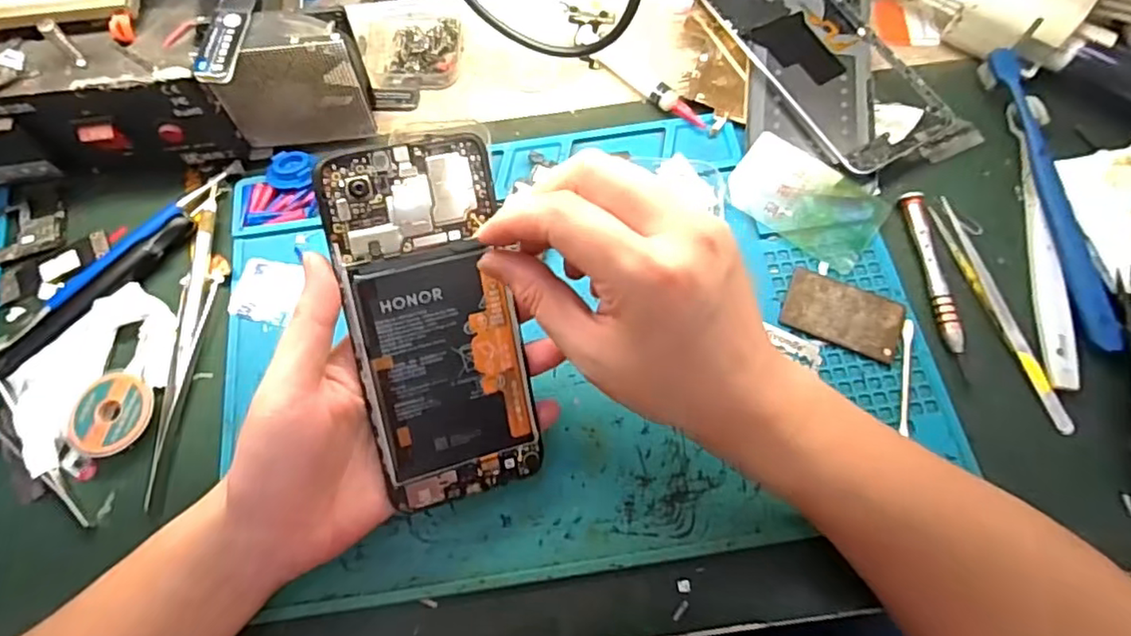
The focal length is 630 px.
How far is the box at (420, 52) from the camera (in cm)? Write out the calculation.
Opposite edges: (365, 48), (463, 48)
Real span parallel to the image plane ~ 6.7 cm
Apparent span = 463 - 365 = 98 px
Depth = focal length * real span / apparent span = 630 * 6.7 / 98 = 43.1 cm
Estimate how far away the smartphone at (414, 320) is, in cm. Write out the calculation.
Opposite edges: (392, 138), (477, 492)
Real span parallel to the image plane ~ 16.4 cm
Apparent span = sqrt((477 - 392)**2 + (492 - 138)**2) = 364 px
Depth = focal length * real span / apparent span = 630 * 16.4 / 364 = 28.4 cm
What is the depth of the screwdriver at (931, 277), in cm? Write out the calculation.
Opposite edges: (907, 192), (960, 359)
Real span parallel to the image plane ~ 9.7 cm
Apparent span = sqrt((960 - 907)**2 + (359 - 192)**2) = 175 px
Depth = focal length * real span / apparent span = 630 * 9.7 / 175 = 34.9 cm
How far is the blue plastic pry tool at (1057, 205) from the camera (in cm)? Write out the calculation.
Opposite edges: (997, 50), (1112, 356)
Real span parallel to the image plane ~ 18.7 cm
Apparent span = sqrt((1112 - 997)**2 + (356 - 50)**2) = 327 px
Depth = focal length * real span / apparent span = 630 * 18.7 / 327 = 36.0 cm
